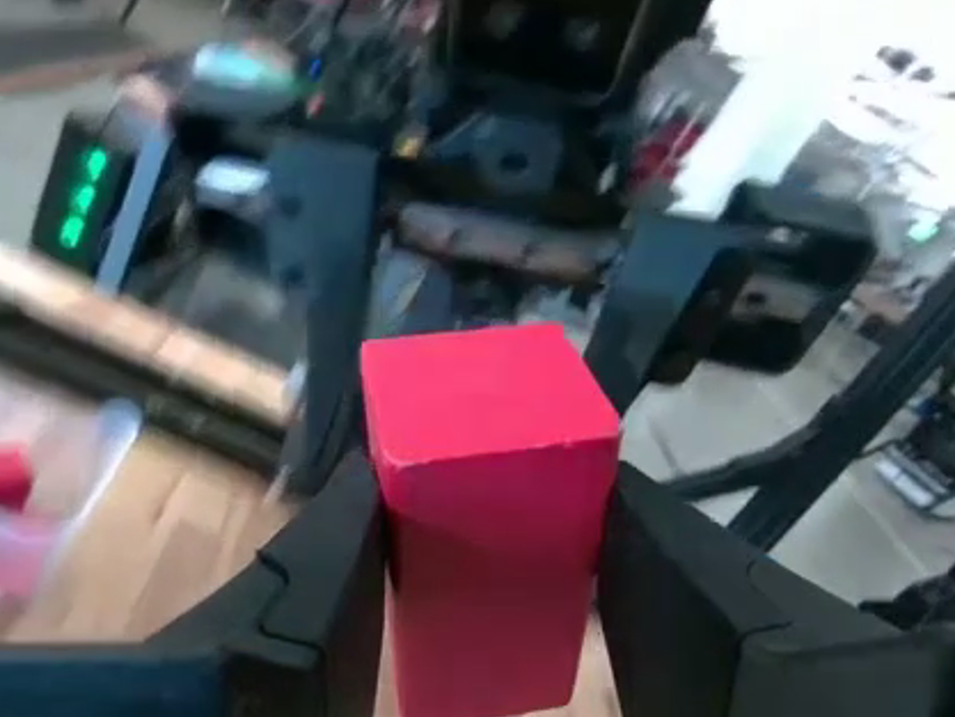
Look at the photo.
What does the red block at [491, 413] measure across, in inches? Around 1.1 in across.
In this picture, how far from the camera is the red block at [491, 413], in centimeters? Roughly 9.5 cm from the viewpoint.
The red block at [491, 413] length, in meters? 0.060 m or so.
